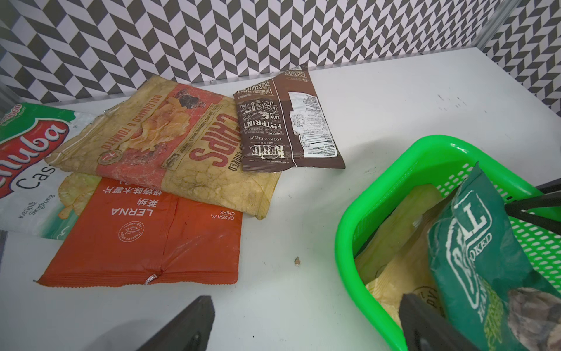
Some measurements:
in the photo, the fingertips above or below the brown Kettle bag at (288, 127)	below
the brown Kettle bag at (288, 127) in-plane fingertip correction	left: 0.4 inches, then up: 0.8 inches
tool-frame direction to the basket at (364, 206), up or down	down
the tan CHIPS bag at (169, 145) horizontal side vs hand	left
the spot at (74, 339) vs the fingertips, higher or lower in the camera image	lower
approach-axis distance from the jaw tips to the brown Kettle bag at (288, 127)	10.8 inches
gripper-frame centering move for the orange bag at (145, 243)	left: 7.0 inches, then down: 2.9 inches
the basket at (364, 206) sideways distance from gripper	right: 2.9 inches
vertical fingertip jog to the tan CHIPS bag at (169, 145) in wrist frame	up: 0.3 inches
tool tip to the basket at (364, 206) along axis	4.7 inches
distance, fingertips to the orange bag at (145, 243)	8.8 inches
